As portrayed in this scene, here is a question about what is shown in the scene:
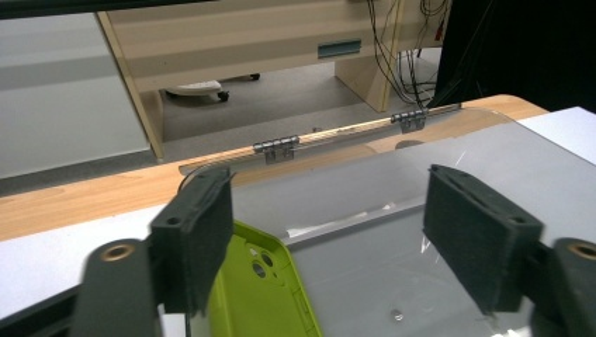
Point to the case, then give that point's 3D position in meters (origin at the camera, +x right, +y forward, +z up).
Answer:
(260,289), at (-0.023, 0.188, -0.076)

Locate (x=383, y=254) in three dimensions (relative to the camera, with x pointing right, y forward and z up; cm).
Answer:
(6.9, 24.5, -7.1)

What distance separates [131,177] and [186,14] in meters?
0.974

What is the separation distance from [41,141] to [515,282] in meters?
1.561

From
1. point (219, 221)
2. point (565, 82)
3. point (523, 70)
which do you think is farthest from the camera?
point (523, 70)

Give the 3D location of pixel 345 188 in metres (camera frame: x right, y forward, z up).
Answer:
(0.047, 0.303, -0.021)

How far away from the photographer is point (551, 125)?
1.281ft

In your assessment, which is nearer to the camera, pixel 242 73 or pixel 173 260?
pixel 173 260

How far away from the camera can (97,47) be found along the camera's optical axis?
1063mm

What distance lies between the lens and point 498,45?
1186 millimetres

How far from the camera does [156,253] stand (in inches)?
2.66

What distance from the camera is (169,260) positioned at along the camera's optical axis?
6.7cm

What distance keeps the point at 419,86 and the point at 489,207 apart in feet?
6.362

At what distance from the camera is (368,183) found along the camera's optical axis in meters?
0.309

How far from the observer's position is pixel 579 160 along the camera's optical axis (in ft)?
0.584

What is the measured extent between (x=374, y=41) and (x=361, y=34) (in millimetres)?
80

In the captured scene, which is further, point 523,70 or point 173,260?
point 523,70

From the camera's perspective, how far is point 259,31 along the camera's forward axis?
1.239 meters
